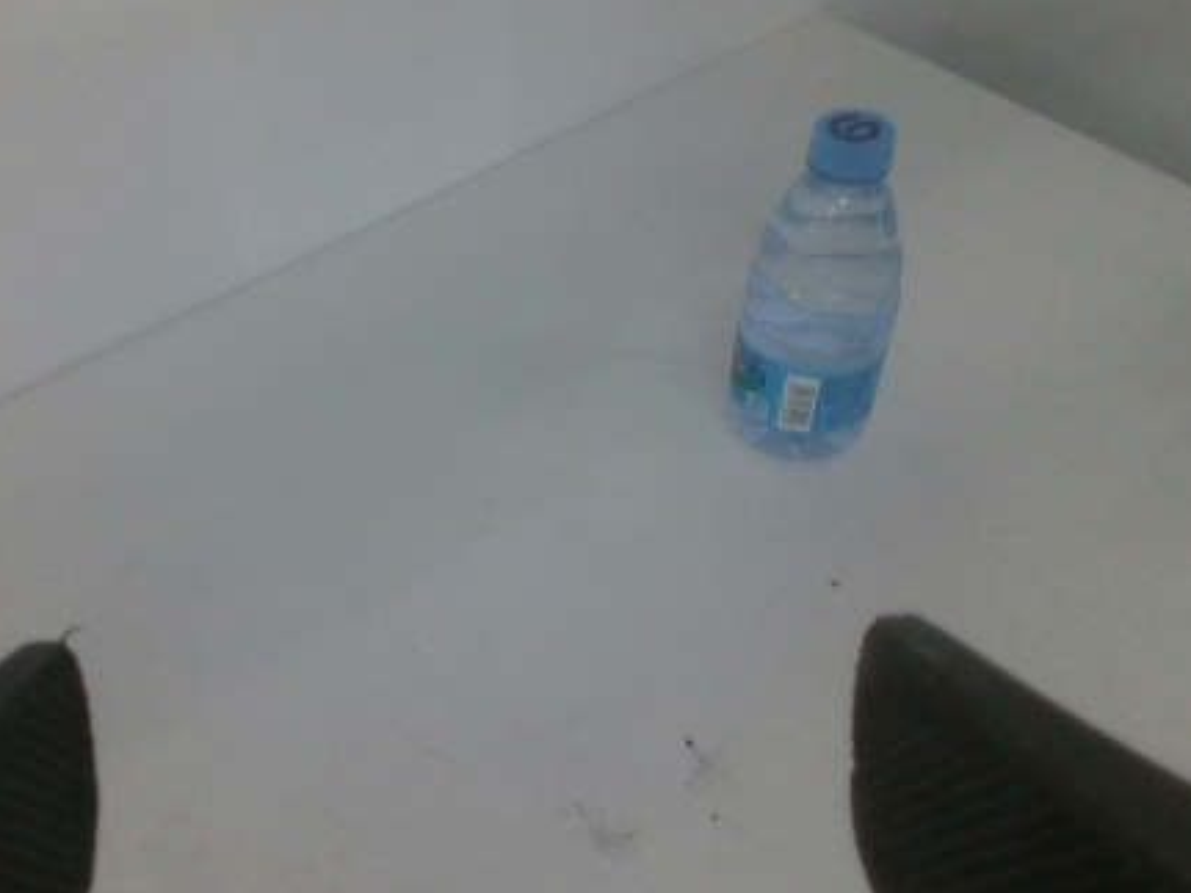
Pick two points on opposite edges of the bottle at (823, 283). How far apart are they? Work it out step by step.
Physical size ≈ 6.1 cm
Endpoints: (749, 268), (898, 298)
Size in pixels = √((898 - 749)² + (298 - 268)²) = 152 px
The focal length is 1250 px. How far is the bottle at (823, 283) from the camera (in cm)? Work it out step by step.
Distance = focal length × physical size / size in pixels = 1250 × 6.1 / 152 = 50.2 cm
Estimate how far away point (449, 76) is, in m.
0.701
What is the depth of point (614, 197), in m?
0.730
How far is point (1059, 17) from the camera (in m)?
0.892
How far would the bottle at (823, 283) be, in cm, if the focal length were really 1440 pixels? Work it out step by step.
Distance = focal length × physical size / size in pixels = 1440 × 6.1 / 152 = 57.8 cm
